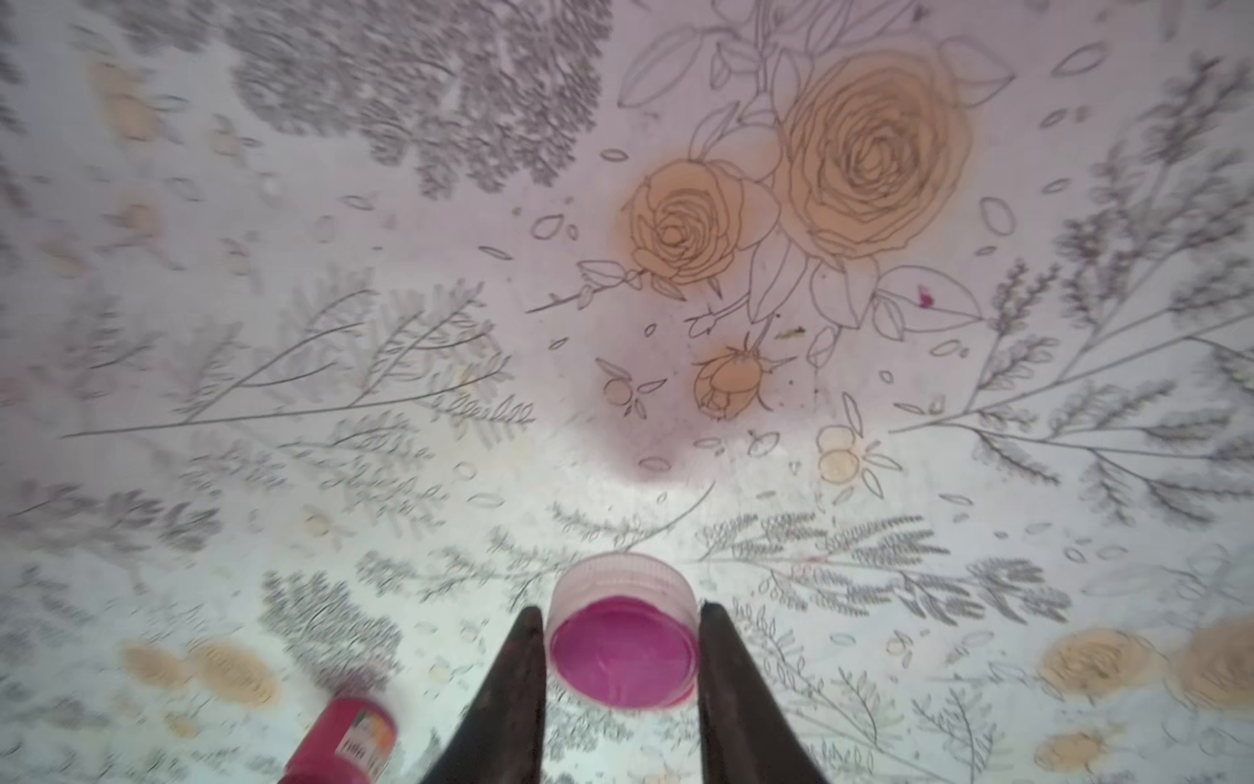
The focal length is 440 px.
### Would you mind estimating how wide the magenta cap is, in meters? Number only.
0.029

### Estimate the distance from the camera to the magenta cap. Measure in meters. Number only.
0.084

